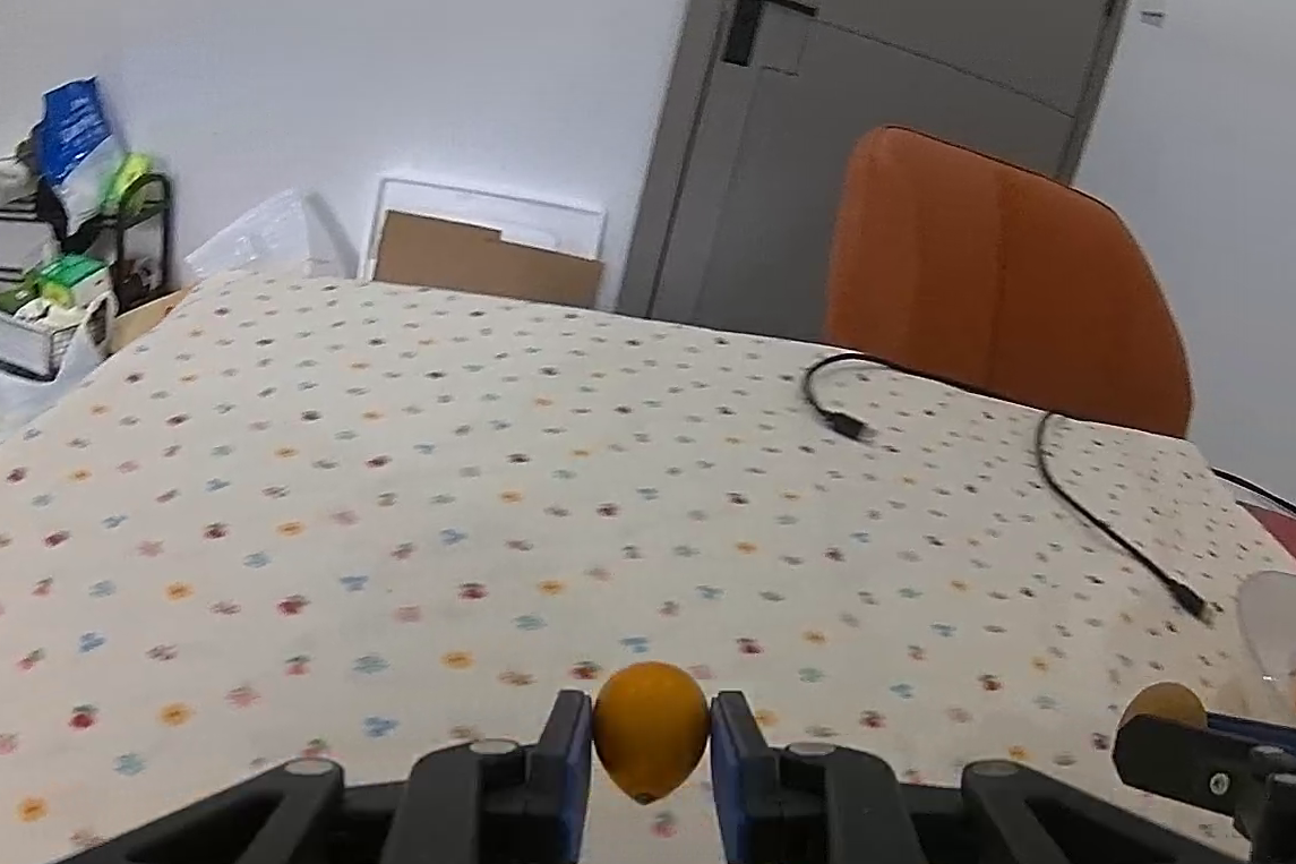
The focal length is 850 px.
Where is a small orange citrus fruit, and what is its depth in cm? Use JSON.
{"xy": [651, 744], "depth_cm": 14.5}
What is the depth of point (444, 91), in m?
1.464
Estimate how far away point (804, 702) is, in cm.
25.1
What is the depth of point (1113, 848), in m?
0.076
